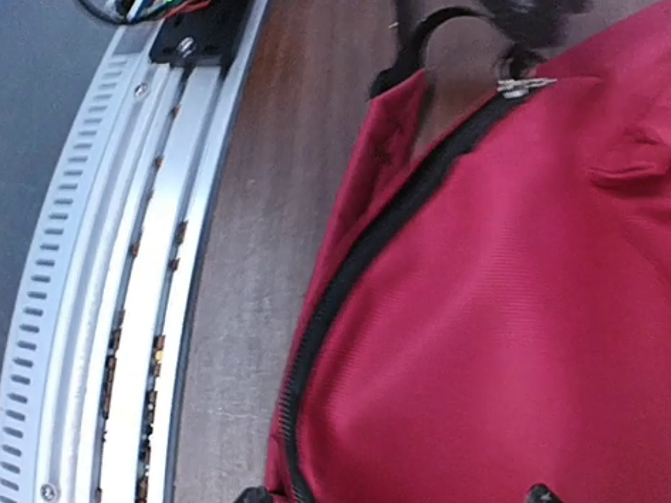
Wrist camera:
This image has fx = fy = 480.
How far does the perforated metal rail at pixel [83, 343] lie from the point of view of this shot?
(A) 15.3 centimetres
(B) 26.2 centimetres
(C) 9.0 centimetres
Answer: B
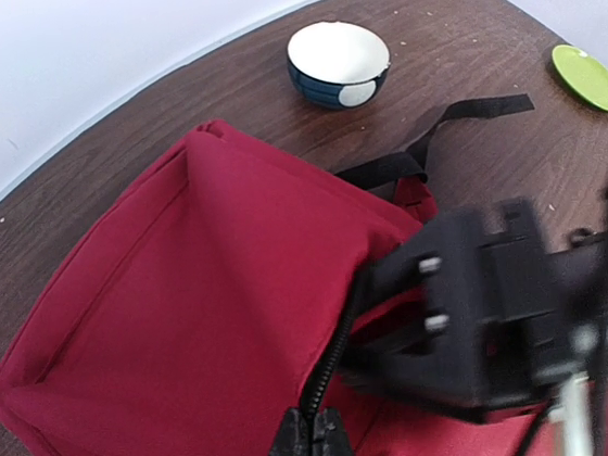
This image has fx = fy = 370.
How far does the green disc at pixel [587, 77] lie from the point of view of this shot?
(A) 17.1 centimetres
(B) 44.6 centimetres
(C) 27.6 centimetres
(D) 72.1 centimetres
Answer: B
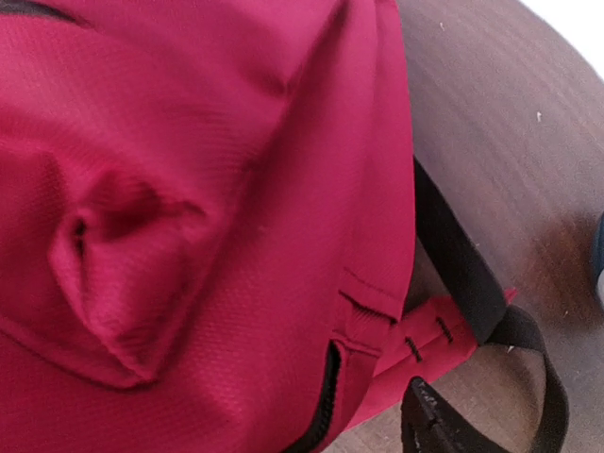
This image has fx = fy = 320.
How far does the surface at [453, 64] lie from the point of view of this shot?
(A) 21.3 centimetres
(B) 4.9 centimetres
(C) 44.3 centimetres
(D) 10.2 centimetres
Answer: A
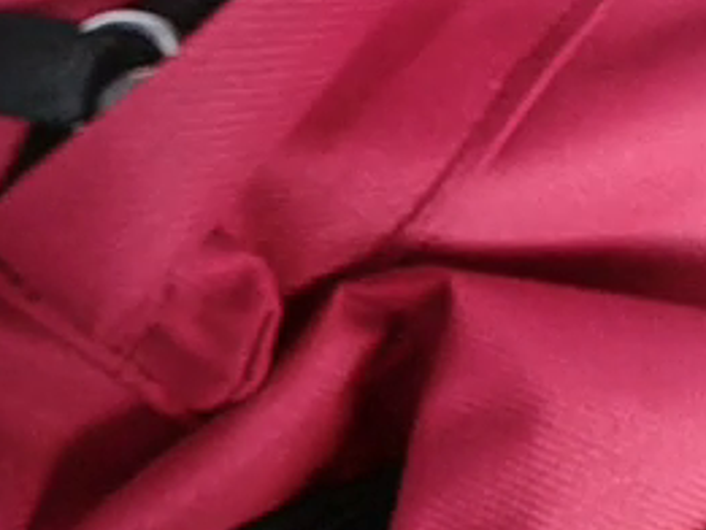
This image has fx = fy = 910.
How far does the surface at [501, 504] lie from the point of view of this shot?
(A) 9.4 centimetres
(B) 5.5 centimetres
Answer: A
